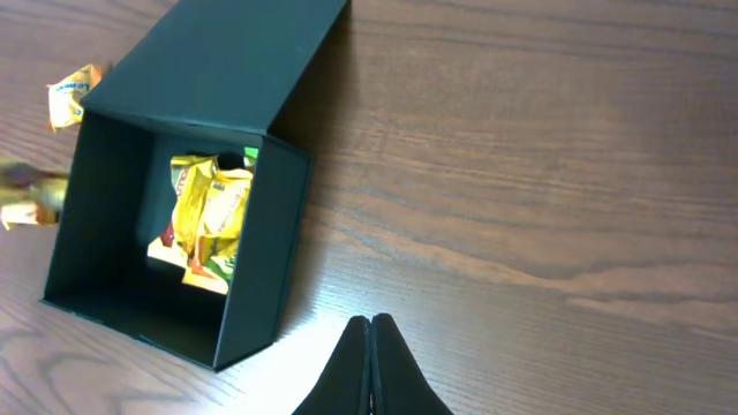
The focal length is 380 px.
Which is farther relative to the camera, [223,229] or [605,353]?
[223,229]

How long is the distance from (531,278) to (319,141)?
0.219 metres

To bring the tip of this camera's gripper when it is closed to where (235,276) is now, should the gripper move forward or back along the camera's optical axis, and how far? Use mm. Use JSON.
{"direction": "forward", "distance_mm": 180}

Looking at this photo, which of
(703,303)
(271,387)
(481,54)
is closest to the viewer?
(703,303)

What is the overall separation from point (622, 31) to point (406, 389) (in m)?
0.343

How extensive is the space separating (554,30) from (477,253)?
0.631 ft

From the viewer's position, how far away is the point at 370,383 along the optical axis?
7.3 centimetres

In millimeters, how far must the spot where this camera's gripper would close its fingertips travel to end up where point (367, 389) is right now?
21

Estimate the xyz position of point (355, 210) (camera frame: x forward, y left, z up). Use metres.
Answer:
(0.338, 0.009, -0.004)

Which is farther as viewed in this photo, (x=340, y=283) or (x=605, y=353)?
(x=340, y=283)

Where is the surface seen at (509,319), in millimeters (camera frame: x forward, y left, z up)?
(292, -112, -90)

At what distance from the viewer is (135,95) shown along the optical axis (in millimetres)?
331

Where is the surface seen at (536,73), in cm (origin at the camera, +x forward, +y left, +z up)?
(30.4, -14.0, 10.8)

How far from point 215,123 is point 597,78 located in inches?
11.89

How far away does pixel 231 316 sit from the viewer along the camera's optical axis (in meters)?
0.279

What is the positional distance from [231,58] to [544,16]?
0.889 feet

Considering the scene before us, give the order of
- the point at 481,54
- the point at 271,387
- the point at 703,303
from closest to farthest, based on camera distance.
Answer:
the point at 703,303
the point at 481,54
the point at 271,387

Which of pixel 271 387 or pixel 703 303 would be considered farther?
pixel 271 387

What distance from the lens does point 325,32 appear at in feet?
1.087

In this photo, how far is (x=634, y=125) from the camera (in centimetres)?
28.0

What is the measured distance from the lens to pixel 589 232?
0.282 m

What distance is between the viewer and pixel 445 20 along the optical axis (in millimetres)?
331

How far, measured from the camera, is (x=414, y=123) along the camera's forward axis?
0.330m

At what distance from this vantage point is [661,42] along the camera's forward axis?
0.280m

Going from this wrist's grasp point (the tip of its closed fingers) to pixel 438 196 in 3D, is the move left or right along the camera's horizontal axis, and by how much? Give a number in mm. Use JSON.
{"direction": "right", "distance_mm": 62}

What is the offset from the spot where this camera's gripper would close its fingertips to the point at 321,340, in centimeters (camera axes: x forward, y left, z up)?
(24.1, 4.0, -8.7)

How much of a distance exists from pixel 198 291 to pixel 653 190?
0.405m
